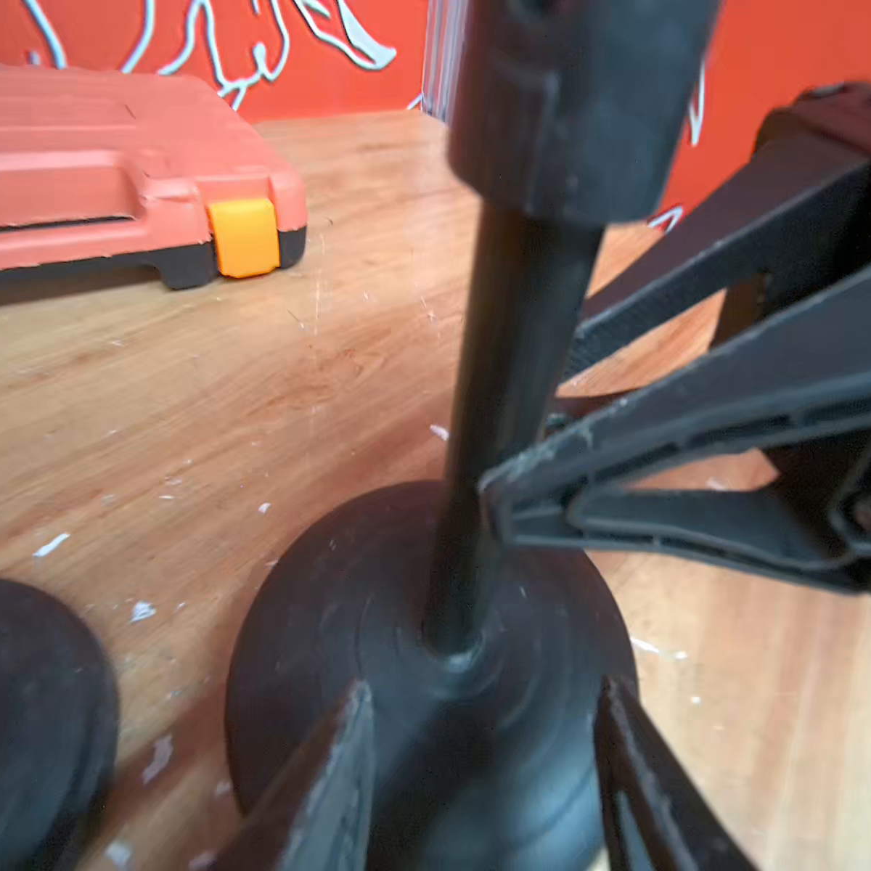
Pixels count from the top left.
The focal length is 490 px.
Distance from the claw tips to the pole @ [509, 362] is estimated at 2.5in.
